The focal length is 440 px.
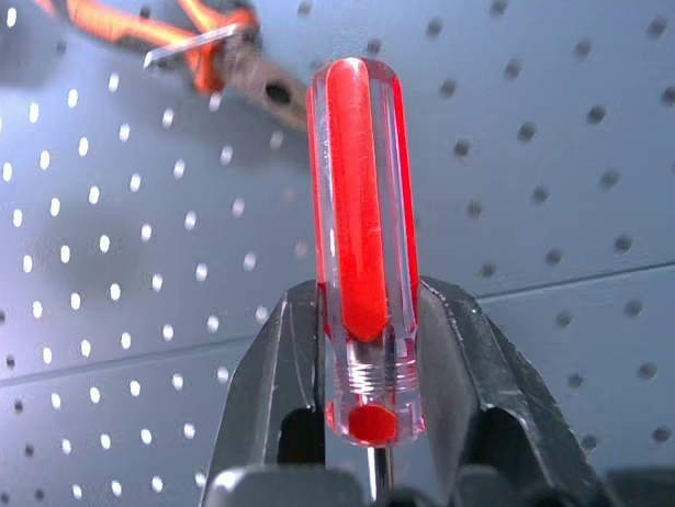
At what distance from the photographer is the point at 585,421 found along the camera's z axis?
163 mm

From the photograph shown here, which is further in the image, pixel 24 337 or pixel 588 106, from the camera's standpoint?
pixel 24 337

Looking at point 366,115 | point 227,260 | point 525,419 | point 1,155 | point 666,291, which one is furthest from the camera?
point 1,155

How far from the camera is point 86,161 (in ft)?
0.682

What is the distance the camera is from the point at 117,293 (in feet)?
0.682

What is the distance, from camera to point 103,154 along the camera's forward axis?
0.205m

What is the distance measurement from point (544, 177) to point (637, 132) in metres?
0.034

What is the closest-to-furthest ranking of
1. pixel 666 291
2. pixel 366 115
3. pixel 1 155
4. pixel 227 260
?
pixel 366 115 < pixel 666 291 < pixel 227 260 < pixel 1 155

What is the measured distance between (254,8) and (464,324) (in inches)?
6.50

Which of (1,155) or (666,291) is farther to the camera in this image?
(1,155)

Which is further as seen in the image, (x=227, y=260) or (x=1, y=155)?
(x=1, y=155)

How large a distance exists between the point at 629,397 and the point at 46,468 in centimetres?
28.0

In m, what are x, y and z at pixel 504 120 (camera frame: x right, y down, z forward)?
(0.063, -0.050, 0.163)

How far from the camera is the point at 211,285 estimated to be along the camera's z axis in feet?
0.642

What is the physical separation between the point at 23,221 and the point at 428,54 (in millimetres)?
214

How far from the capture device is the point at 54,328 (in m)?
0.220

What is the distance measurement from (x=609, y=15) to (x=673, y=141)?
1.98 inches

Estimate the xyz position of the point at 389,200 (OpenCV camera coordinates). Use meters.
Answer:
(0.012, -0.012, 0.099)

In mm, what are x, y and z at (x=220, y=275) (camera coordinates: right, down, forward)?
(-53, 10, 194)

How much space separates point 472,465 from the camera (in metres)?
0.065

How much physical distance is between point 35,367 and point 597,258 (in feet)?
0.894

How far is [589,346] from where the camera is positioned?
0.527 feet

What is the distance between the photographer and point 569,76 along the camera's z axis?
158 millimetres
